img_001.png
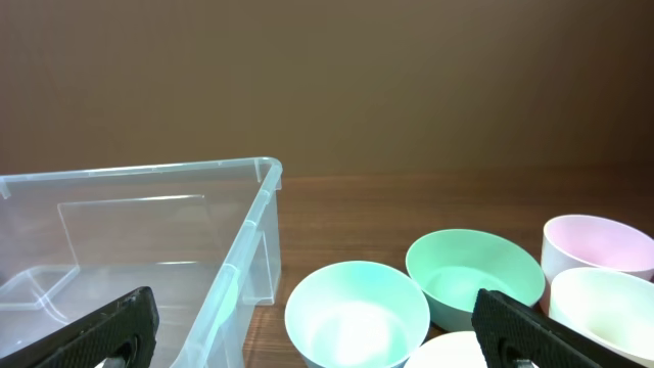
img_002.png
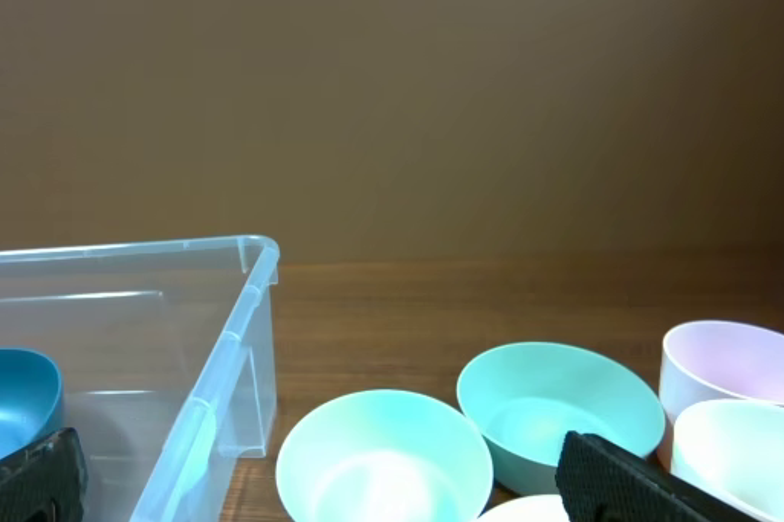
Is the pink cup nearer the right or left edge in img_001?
right
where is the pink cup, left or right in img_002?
right
